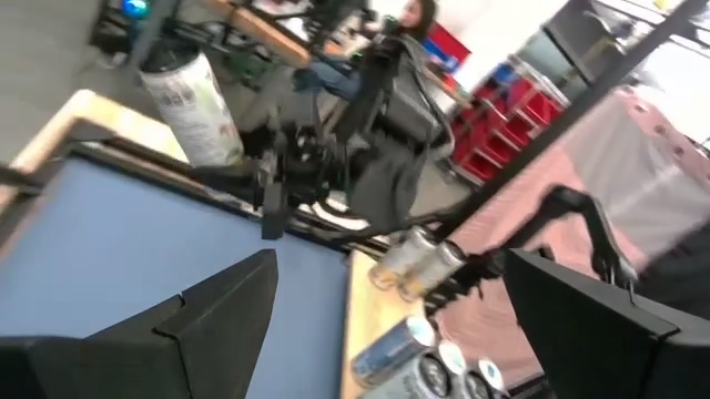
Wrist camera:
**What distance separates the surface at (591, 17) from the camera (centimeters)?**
318.1 centimeters

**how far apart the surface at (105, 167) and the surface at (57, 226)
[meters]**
0.150 meters

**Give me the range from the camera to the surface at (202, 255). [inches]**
23.9 inches

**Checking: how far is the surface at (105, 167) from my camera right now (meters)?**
0.593 meters

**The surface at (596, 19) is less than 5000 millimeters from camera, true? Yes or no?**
yes

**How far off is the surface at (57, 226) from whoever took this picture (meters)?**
0.474 meters

